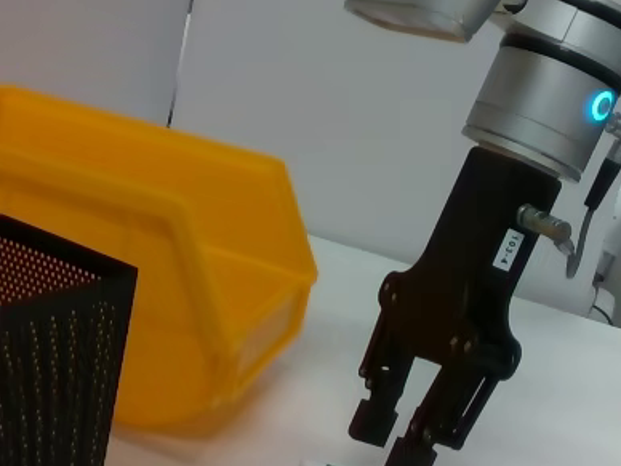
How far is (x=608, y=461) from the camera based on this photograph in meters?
0.555

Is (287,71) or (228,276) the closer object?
(228,276)

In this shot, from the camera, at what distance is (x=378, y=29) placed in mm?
844

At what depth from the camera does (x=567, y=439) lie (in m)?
0.573

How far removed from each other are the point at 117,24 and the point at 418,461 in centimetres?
48.2

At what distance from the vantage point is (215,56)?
2.946 ft

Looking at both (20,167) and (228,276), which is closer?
(20,167)

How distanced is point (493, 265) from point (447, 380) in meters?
0.054

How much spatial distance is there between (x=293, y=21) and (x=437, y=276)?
0.484 metres

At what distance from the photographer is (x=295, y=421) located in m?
0.522

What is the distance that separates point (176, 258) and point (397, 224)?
18.24 inches

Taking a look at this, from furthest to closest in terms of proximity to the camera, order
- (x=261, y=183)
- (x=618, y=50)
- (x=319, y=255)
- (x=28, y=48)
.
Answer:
(x=319, y=255), (x=28, y=48), (x=261, y=183), (x=618, y=50)

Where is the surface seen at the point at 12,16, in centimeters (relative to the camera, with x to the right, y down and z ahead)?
(-19.6, -14.2, 64.5)

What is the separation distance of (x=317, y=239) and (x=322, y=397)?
0.331m

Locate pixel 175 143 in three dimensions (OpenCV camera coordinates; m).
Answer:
(-0.078, -0.052, 0.566)

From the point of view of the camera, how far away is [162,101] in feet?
2.965

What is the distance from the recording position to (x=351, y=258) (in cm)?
84.3

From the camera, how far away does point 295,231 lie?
1.837 ft

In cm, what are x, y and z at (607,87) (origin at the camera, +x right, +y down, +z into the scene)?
(13.0, -6.4, 42.3)

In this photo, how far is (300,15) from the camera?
0.863 meters

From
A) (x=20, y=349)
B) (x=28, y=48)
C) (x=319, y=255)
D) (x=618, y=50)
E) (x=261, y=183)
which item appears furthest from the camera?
(x=319, y=255)

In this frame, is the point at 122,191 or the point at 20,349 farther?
the point at 122,191

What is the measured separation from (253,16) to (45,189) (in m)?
0.469
